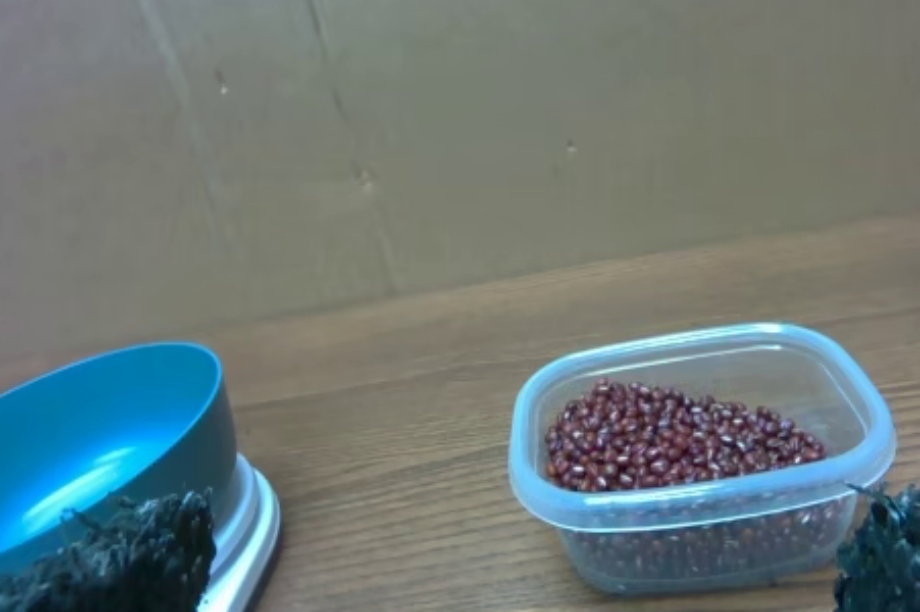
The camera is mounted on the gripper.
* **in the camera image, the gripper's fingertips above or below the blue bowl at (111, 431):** below
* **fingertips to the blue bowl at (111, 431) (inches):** 16
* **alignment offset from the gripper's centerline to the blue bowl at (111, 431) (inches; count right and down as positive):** [-10, 7]
